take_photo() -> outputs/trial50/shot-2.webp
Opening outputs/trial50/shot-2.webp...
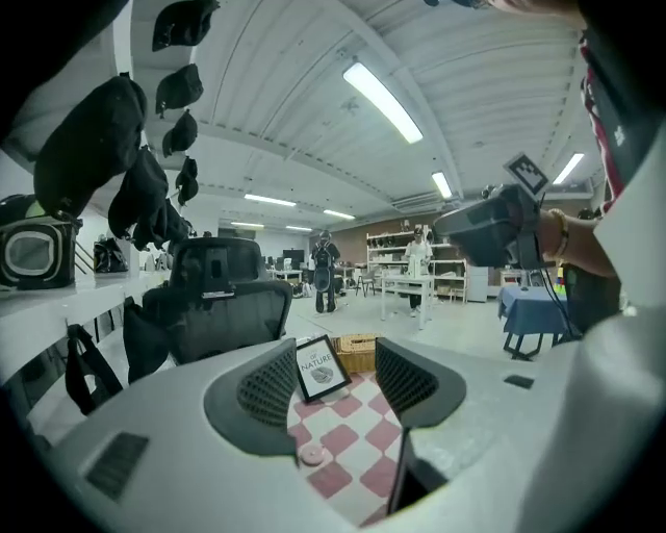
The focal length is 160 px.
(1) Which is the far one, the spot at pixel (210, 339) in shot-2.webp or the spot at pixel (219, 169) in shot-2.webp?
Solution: The spot at pixel (219, 169) in shot-2.webp.
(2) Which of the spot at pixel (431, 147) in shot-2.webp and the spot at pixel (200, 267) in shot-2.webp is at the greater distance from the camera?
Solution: The spot at pixel (431, 147) in shot-2.webp.
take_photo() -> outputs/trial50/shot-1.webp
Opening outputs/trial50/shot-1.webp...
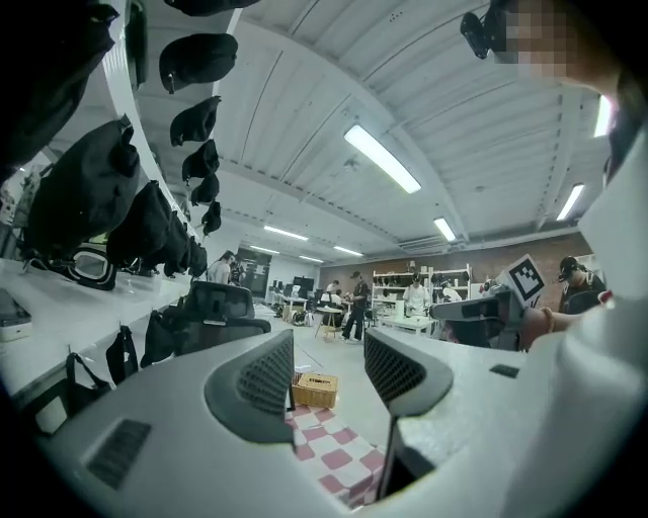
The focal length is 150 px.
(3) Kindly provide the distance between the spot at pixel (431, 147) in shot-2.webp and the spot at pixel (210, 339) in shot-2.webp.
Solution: 3.26 m.
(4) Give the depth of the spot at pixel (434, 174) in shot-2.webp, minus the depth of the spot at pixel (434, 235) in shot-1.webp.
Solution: -1.47 m.
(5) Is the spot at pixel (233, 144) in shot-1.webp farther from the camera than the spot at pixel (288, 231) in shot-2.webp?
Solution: No.
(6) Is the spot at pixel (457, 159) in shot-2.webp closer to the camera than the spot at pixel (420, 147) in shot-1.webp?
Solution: No.
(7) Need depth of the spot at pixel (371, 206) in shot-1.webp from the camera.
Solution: 2.95 m.
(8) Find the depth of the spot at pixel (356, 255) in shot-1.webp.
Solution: 5.03 m.
